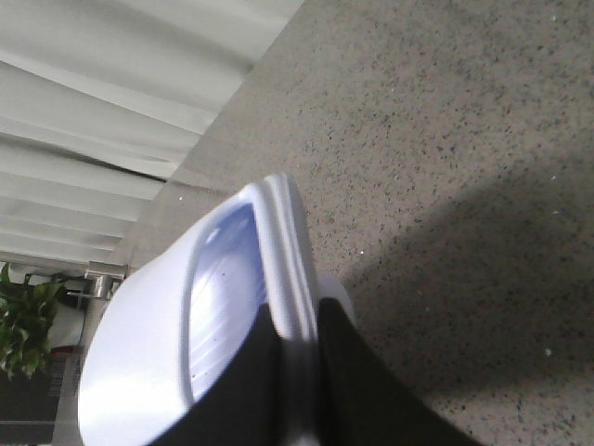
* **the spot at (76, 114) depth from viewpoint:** 30.0 inches
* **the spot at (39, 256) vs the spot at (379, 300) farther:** the spot at (39, 256)
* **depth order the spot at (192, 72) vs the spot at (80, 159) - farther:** the spot at (80, 159)
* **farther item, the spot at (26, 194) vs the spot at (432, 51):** the spot at (26, 194)
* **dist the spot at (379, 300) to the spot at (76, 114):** 25.9 inches
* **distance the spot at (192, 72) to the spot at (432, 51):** 17.4 inches
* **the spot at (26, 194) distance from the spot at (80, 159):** 7.5 inches
